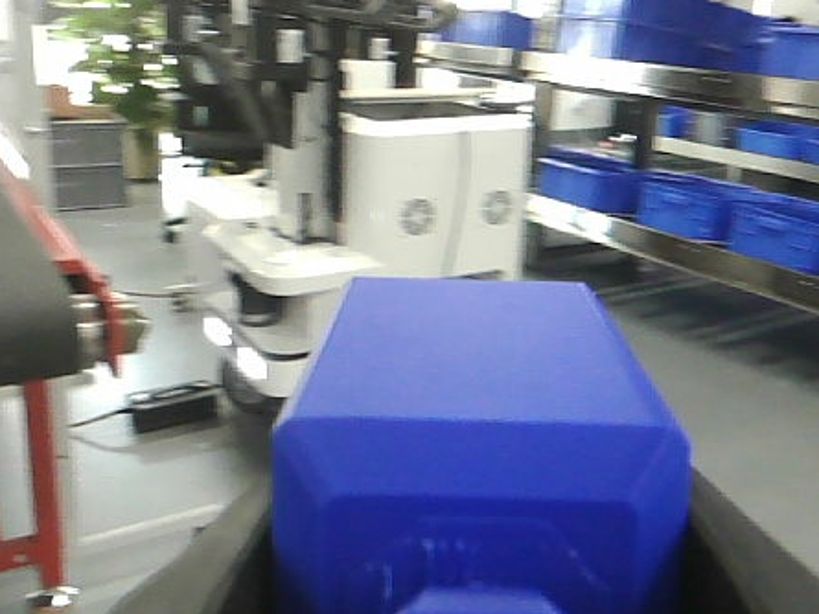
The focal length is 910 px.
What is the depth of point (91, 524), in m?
1.94
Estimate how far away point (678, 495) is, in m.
0.10
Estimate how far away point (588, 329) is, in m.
0.13
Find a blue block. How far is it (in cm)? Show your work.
Position in the image: (481, 454)
Endpoints: (273, 530), (683, 530)
Span in the image = 683 − 273 = 410 px
True span ≈ 4.4 cm
Distance = focal length × true span ÷ span in the image = 910 × 4.4 ÷ 410 = 9.8 cm
